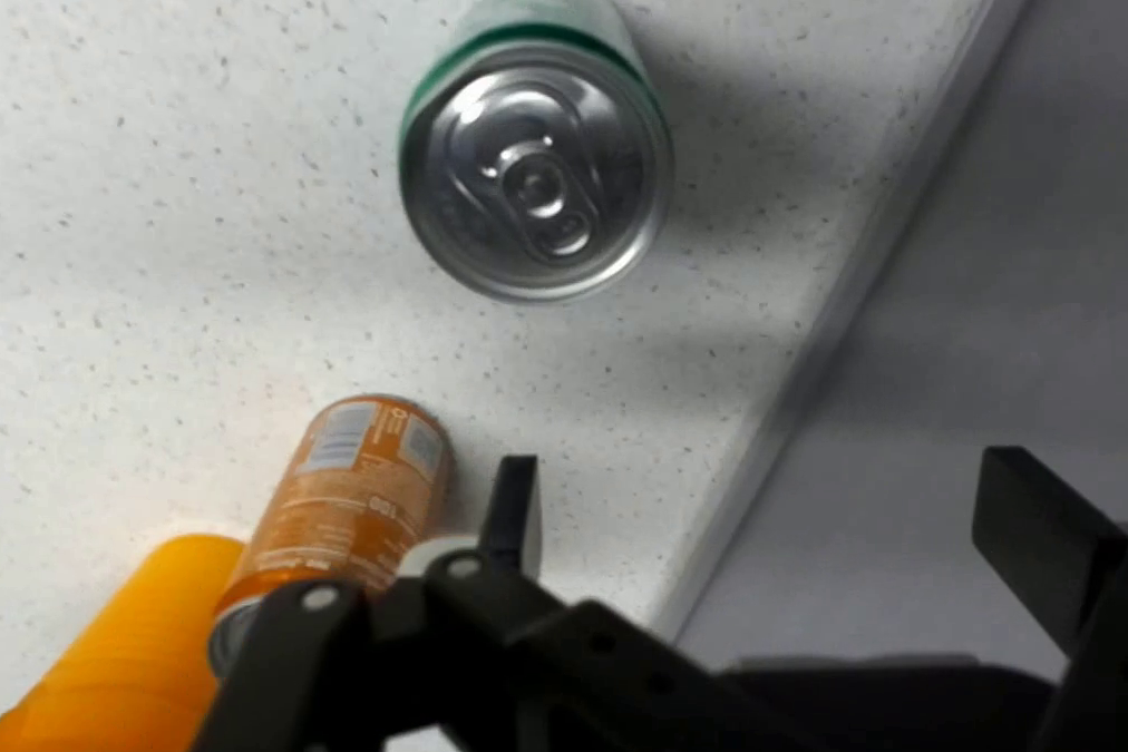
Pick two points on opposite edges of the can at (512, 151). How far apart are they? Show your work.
Physical span ≈ 5.2 cm
Opposite edges: (400, 151), (671, 151)
Span in the image = 671 - 400 = 271 px
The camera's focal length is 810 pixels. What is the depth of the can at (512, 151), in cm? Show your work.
Distance from the camera = focal length · physical span / span in the image = 810 · 5.2 / 271 = 15.5 cm
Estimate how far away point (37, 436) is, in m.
0.315
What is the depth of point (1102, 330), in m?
0.300
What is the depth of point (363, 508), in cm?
25.4
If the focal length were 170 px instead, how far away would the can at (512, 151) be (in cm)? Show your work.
Distance from the camera = focal length · physical span / span in the image = 170 · 5.2 / 271 = 3.3 cm
